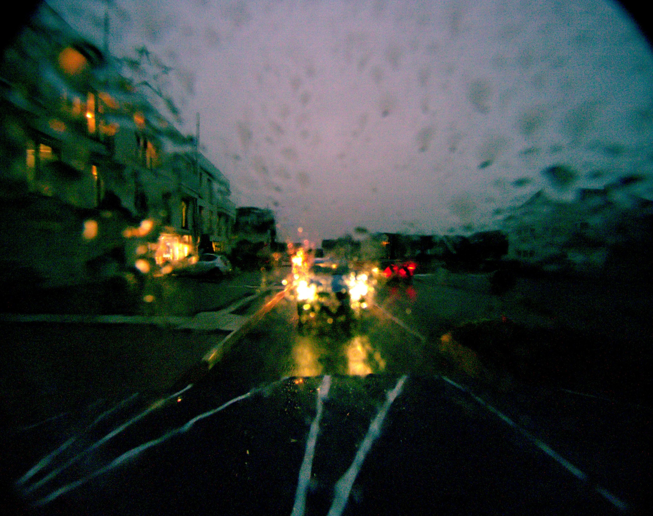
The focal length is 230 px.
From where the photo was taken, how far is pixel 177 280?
13.2 metres

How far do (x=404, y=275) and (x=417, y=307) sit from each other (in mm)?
5102

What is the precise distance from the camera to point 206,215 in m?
22.4

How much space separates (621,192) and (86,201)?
49.1 m

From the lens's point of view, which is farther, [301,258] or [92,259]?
[301,258]

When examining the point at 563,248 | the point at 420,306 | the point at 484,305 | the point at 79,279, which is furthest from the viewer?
the point at 563,248

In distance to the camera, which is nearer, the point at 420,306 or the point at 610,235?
the point at 420,306

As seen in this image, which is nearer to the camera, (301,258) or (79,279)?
(79,279)

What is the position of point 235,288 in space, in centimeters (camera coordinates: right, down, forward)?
(-447, 136, 1111)

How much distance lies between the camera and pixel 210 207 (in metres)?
23.2

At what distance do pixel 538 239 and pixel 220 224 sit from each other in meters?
37.4

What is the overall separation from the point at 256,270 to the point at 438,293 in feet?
56.6

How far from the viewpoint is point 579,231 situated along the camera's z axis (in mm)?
23387

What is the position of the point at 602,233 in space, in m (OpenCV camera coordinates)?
(25.91, -2.54, 21.63)

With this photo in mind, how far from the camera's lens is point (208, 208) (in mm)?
22788

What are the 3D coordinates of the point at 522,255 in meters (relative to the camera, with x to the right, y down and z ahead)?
(24.69, -0.63, 29.02)

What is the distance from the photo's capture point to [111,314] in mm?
5942

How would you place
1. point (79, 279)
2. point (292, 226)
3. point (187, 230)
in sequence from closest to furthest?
1. point (79, 279)
2. point (187, 230)
3. point (292, 226)

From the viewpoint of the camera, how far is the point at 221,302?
7770mm

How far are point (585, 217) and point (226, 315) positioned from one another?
1317 inches

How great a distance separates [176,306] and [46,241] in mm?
6457

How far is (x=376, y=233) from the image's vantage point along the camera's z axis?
7399 cm

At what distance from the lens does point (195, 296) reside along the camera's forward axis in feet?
28.6
